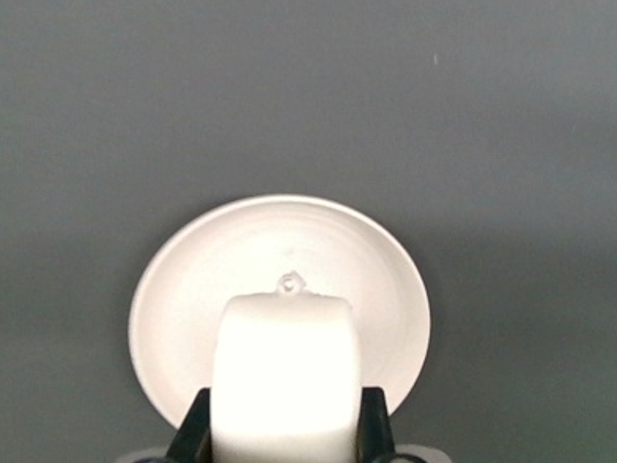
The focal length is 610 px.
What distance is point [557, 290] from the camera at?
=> 44.0 centimeters.
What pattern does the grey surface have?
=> Plain, no clear pattern
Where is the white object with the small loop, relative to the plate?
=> It is between the gripper's fingers, in front of the plate as seen from the camera.
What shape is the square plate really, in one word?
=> Round
